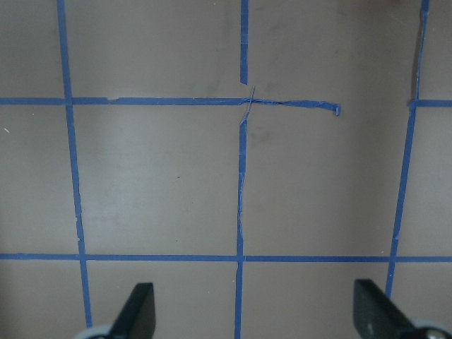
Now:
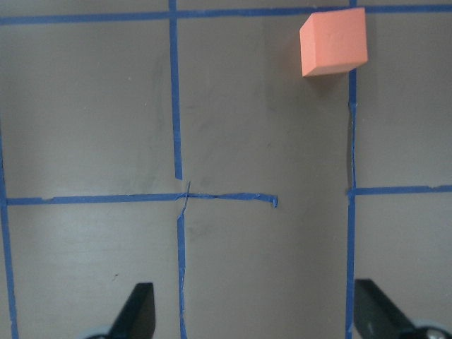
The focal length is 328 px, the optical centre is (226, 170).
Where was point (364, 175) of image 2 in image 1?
[427, 87]
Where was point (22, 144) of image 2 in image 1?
[88, 41]
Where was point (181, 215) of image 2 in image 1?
[244, 120]
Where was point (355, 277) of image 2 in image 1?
[407, 187]
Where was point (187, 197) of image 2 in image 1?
[251, 102]
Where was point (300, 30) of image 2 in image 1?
out of view
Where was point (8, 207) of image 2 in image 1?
[74, 106]
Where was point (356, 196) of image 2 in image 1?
[417, 108]
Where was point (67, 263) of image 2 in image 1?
[131, 164]
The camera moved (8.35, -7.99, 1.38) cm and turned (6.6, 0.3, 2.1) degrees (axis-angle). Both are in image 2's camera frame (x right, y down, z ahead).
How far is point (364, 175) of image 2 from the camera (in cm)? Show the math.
Same point in image 1: (427, 87)
Lens distortion: small
Corrected for the turn = (427, 87) rotated by (-6.6, -0.3, -2.1) degrees = (418, 119)
Parallax in y = 119 - 175 = -56 px
Pixels from centre = 119 - 170 = -51 px
Depth = (focal length * move down - pixels from centre * move ahead) / parallax = (328 * (-7.99) - (-51) * 1.38) / (-56) = (-2620.72 - (-70.38)) / (-56) = -2550.34 / (-56) = 45.5 cm
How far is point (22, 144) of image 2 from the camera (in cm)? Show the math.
Same point in image 1: (88, 41)
Lens distortion: small
Corrected for the turn = (88, 41) rotated by (-6.6, -0.3, -2.1) degrees = (87, 88)
Parallax in x = 87 - 22 = 65 px
Pixels from centre = 87 - 226 = -139 px
Depth = (focal length * move right - pixels from centre * move ahead) / parallax = (328 * 8.35 - (-139) * 1.38) / 65 = (2738.8 - (-191.82)) / 65 = 2930.62 / 65 = 45.1 cm
